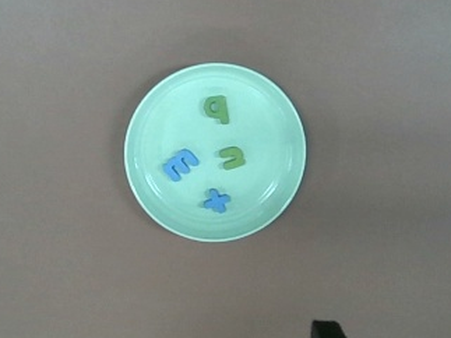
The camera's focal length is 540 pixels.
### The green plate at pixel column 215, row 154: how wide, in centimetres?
~20.0 cm.

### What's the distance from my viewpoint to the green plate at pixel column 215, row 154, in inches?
~24.3 in.

